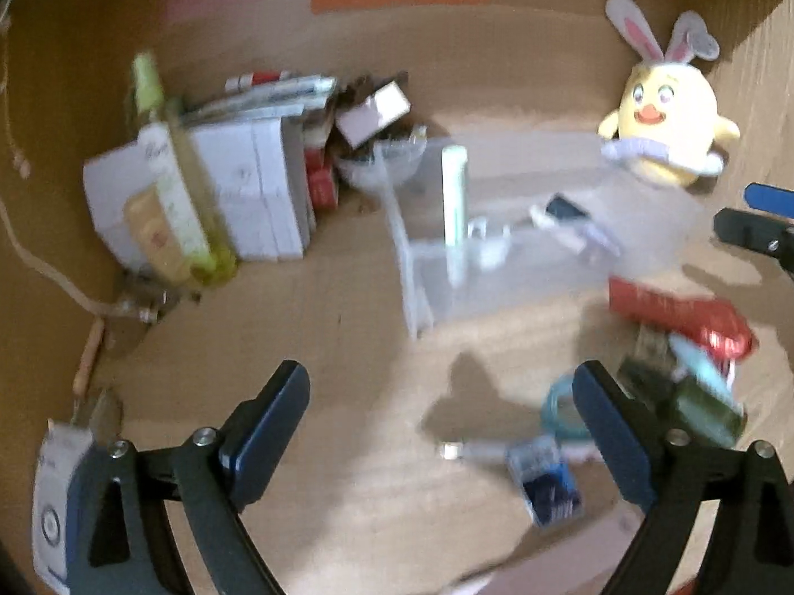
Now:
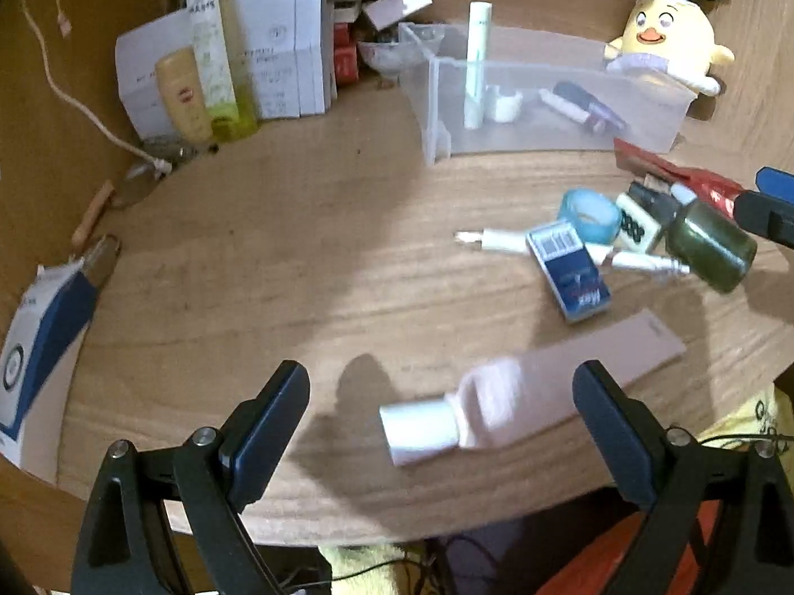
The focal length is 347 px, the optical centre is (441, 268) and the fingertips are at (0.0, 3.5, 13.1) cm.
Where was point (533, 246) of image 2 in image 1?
[511, 469]
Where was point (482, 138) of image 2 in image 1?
[468, 295]
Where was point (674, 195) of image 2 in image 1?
[670, 354]
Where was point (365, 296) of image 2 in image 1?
[355, 508]
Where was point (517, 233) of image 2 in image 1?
[497, 444]
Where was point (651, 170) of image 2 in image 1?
[647, 317]
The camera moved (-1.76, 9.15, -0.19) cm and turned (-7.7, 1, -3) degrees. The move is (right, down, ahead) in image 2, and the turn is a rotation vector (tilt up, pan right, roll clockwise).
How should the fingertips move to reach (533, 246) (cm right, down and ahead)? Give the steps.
In image 1: (511, 469)
Lens distortion: too large to triangulate
Depth ~ 16.8 cm
Right of the camera = (x - centre x) * depth / focal length = (533 - 441) * 16.8 / 347 = 4.5 cm
Down from the camera = (y - centre y) * depth / focal length = (246 - 268) * 16.8 / 347 = -1.1 cm
Offset = (right, down, depth) - fingertips = (4.5, -1.1, 16.8) - (0.0, 3.5, 13.1) = (4.5, -4.6, 3.7) cm
Between the fingers? no
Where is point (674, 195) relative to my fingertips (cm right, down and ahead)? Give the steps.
In image 1: (670, 354)
Lens distortion: too large to triangulate
Depth ~ 21.6 cm
Right of the camera ~ 17.7 cm
Down from the camera ~ -5.6 cm
Offset = (right, down, depth) - fingertips = (17.7, -5.6, 21.6) - (0.0, 3.5, 13.1) = (17.7, -9.1, 8.5) cm
Between the fingers? no
